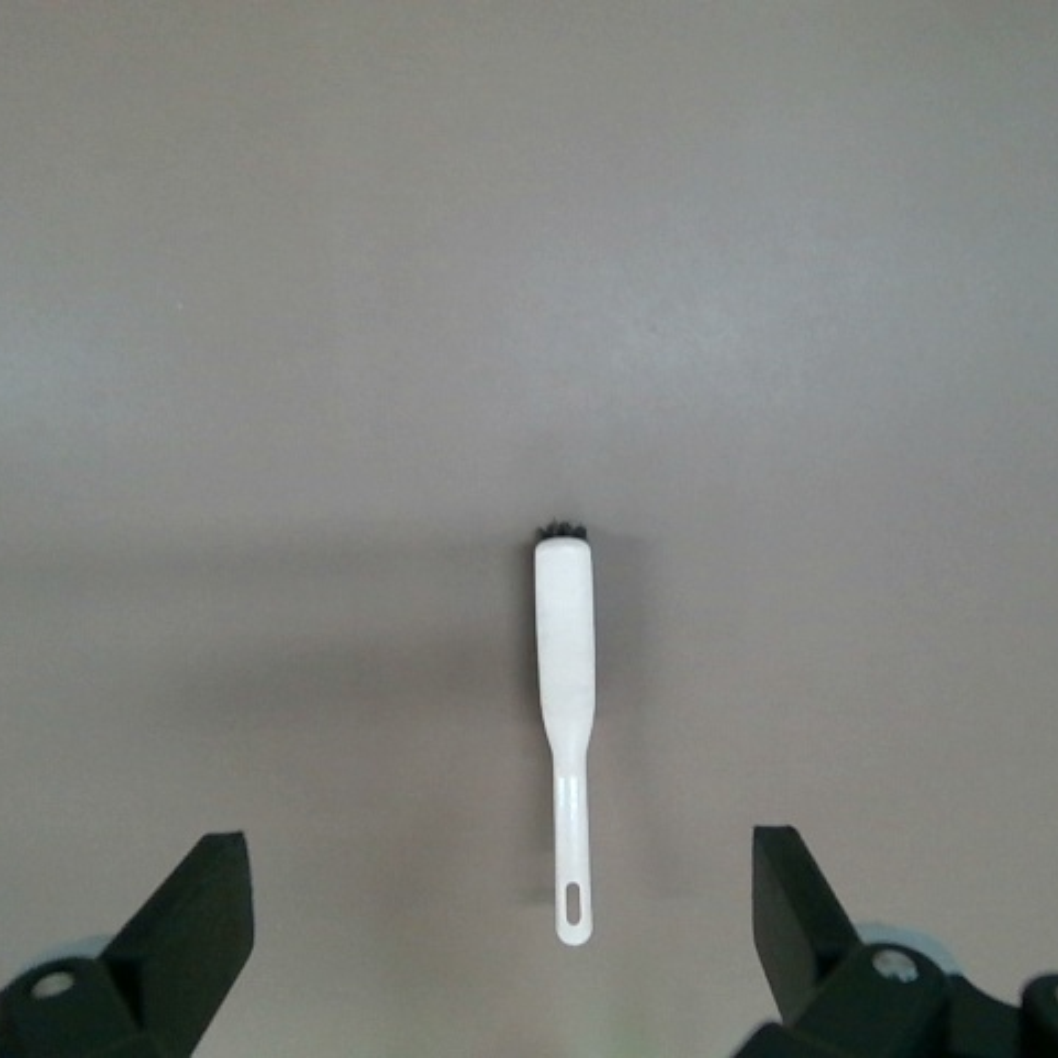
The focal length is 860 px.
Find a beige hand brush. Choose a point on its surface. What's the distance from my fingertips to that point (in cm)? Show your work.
Where the fingertips would meet: at (502, 843), depth ~ 16.4 cm
Beige hand brush: at (565, 660), depth ~ 58.3 cm
Ahead = object depth - fingertip depth = 58.3 - 16.4 = 41.9 cm
Right of the fingertips ~ 1.5 cm
Down from the fingertips ~ 2.7 cm
Straight-line distance = sqrt(ahead**2 + right**2 + down**2) = sqrt(41.9**2 + 1.5**2 + 2.7**2) = 42.0 cm
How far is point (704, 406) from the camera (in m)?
0.605
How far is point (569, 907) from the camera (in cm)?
59.8
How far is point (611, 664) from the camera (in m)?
0.635
